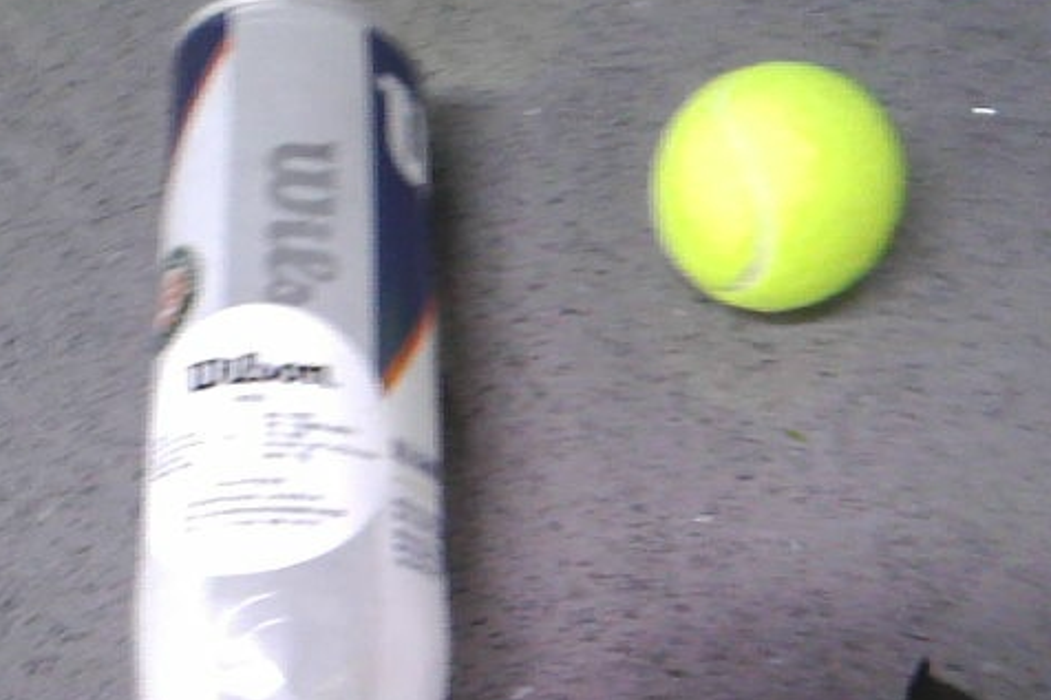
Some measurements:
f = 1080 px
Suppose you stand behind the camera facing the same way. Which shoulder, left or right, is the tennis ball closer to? right
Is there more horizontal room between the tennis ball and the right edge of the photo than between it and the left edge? no
